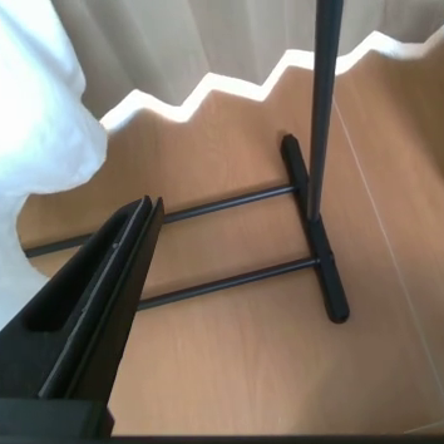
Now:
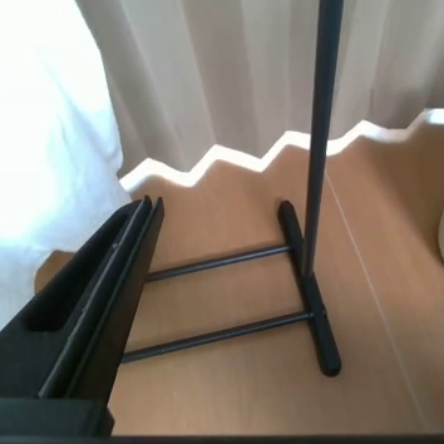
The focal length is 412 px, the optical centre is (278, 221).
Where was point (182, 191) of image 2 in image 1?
[175, 127]
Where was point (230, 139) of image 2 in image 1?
[224, 65]
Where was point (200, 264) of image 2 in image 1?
[198, 208]
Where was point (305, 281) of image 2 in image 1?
[311, 225]
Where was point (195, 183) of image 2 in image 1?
[188, 118]
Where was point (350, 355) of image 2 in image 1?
[359, 302]
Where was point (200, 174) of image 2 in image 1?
[193, 108]
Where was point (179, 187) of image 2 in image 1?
[172, 123]
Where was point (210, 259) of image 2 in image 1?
[208, 202]
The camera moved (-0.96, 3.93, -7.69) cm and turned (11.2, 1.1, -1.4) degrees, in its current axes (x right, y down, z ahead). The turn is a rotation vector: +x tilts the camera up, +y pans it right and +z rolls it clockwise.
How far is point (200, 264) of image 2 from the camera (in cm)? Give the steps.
In image 1: (198, 208)
Lens distortion: small
With the camera's turn undone = (198, 208) rotated by (-11.2, -1.1, 1.4) degrees = (188, 287)
Shift in y = 287 - 264 = 23 px
Pixels from centre = 287 - 221 = 66 px
Depth = (focal length * move down - pixels from centre * move ahead) / shift = (412 * 3.93 - 66 * (-7.69)) / 23 = (1619.16 - (-507.54)) / 23 = 2126.7 / 23 = 92.5 cm
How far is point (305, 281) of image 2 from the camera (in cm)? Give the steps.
In image 1: (311, 225)
Lens distortion: small
With the camera's turn undone = (311, 225) rotated by (-11.2, -1.1, 1.4) degrees = (303, 307)
Shift in y = 307 - 281 = 26 px
Pixels from centre = 307 - 221 = 86 px
Depth = (focal length * move down - pixels from centre * move ahead) / shift = (412 * 3.93 - 86 * (-7.69)) / 26 = (1619.16 - (-661.34)) / 26 = 2280.5 / 26 = 87.7 cm
